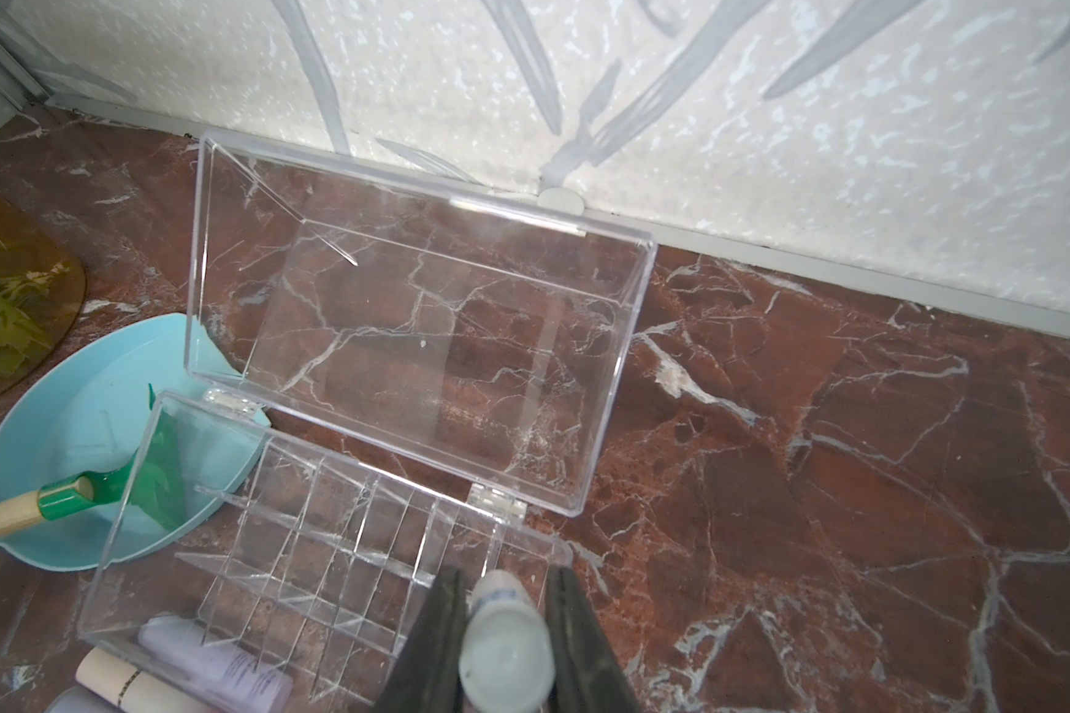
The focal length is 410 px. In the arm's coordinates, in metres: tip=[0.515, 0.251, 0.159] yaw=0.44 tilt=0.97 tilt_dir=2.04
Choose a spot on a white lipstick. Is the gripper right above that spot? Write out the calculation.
White lipstick: at (505, 653)
Going straight down, the gripper lands at: (504, 584)
Gap right in the picture: about 0.000 m
Gap up in the picture: about -0.011 m
Picture right, in the arm's axes = (cos(yaw), sin(yaw)) = (cos(0.44), sin(0.44)) = (0.905, 0.426)
Picture up, in the arm's axes = (-sin(yaw), cos(yaw)) = (-0.426, 0.905)
Move = gap right * picture right + gap up * picture up = 0.000 * (0.905, 0.426) + (-0.011) * (-0.426, 0.905) = (0.005, -0.010) m
New position = tip + move = (0.515, 0.251) + (0.005, -0.010) = (0.520, 0.241) m
Distance to move = sqrt(0.005^2 + (-0.010)^2) = 0.011 m
Lined up (within 0.02 m)? 0.011 < 0.02, so yes
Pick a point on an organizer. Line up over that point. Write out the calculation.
Organizer: at (131, 487)
Going straight down, the gripper lands at: (504, 584)
Gap right in the picture: about -0.219 m
Gap up in the picture: about 0.047 m
Picture right, in the arm's axes = (cos(yaw), sin(yaw)) = (cos(0.44), sin(0.44)) = (0.905, 0.426)
Picture up, in the arm's axes = (-sin(yaw), cos(yaw)) = (-0.426, 0.905)
Move = gap right * picture right + gap up * picture up = -0.219 * (0.905, 0.426) + 0.047 * (-0.426, 0.905) = (-0.218, -0.051) m
New position = tip + move = (0.515, 0.251) + (-0.218, -0.051) = (0.297, 0.200) m
Distance to move = sqrt((-0.218)^2 + (-0.051)^2) = 0.224 m
Already lined up (within 0.02 m)? 0.224 >= 0.02, so no
